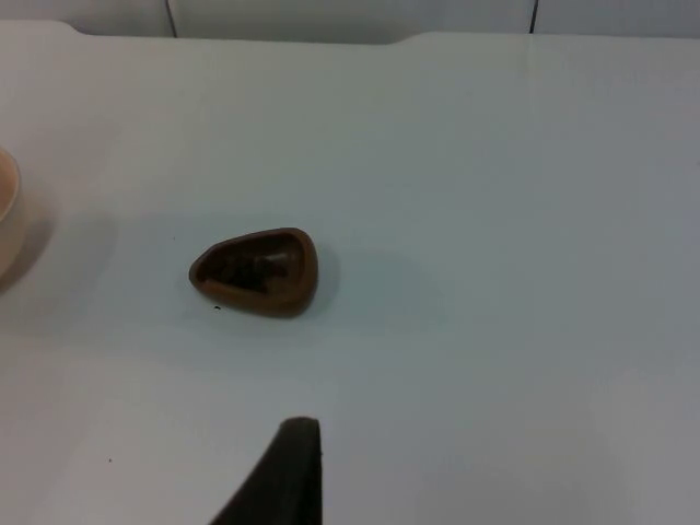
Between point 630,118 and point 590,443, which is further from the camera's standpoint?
point 630,118

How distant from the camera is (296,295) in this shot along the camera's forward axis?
464 millimetres

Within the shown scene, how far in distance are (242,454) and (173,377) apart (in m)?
0.078

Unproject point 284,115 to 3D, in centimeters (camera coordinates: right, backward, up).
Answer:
(-6.2, -64.2, 16.0)

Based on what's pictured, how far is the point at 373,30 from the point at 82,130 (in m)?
0.326

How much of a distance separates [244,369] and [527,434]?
0.190m

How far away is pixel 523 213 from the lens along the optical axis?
54.0 cm

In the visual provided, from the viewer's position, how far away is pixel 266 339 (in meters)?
0.471

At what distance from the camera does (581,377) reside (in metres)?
0.439

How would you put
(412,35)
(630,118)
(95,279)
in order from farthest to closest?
(412,35), (630,118), (95,279)

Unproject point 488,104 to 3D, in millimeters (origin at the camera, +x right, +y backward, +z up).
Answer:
(133, -639, 169)

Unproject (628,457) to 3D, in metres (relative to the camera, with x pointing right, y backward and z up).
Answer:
(0.167, -0.401, -0.105)

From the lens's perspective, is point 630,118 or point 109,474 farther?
point 630,118

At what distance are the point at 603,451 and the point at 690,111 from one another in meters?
0.371

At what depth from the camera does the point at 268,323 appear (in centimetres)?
48.0

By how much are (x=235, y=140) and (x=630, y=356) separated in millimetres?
385

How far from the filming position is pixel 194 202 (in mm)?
567

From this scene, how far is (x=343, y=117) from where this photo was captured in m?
0.637

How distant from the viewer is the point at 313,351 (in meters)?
0.462

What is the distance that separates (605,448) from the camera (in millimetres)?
406

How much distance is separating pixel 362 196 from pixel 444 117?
131 mm

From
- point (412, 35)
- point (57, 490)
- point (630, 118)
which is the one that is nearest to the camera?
point (57, 490)
